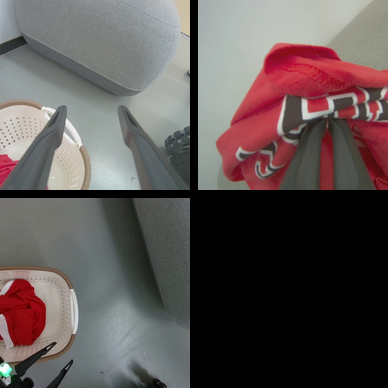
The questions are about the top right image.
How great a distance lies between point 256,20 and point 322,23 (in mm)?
231

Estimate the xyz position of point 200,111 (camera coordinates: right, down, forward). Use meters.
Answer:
(-0.223, 0.040, 0.365)

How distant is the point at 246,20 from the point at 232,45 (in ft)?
0.226

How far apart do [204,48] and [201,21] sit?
0.177ft

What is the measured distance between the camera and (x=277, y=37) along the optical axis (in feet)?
1.324

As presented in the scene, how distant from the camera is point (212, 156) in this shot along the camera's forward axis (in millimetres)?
428

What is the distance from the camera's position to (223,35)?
13.05 inches

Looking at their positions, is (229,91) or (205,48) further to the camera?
(229,91)

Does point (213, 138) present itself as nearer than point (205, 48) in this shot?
No

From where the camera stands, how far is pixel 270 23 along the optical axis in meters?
0.377

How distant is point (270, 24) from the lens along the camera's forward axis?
0.377 meters

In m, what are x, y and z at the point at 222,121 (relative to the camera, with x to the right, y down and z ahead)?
(-0.192, 0.073, 0.408)

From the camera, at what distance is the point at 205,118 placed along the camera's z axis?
0.378 meters

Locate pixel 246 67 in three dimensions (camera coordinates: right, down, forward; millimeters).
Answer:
(-124, -75, 389)

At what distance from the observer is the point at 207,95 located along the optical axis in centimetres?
36.0

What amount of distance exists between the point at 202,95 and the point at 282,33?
26.5 cm

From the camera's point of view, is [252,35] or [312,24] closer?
[252,35]

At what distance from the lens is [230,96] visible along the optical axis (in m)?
0.393

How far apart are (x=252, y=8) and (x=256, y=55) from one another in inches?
4.49

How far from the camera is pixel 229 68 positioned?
1.202 feet

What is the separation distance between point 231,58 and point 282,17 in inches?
7.08
